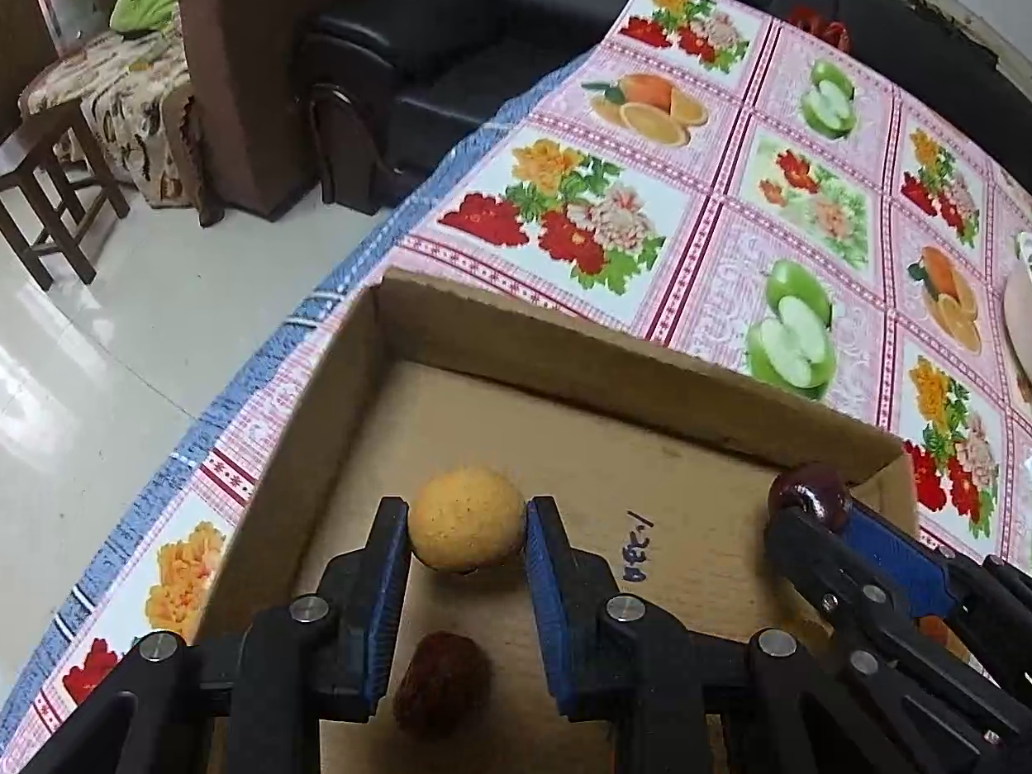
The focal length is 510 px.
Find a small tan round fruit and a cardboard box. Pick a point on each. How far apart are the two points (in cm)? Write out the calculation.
Small tan round fruit: pixel (465, 519), depth ≈ 10.7 cm
Cardboard box: pixel (433, 377), depth ≈ 17.5 cm
Offset in the image plane ≈ 3.3 cm
Depth offset = 17.5 - 10.7 = 6.8 cm
Distance = sqrt(offset in the image plane^2 + depth offset^2) = sqrt(3.3^2 + 6.8^2) = 7.6 cm
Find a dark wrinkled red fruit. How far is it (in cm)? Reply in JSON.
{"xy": [447, 679], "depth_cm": 11.2}
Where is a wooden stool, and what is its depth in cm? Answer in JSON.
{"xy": [57, 235], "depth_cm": 105.4}
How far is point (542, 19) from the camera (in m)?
1.050
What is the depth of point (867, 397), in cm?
18.5
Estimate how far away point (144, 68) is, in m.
1.150
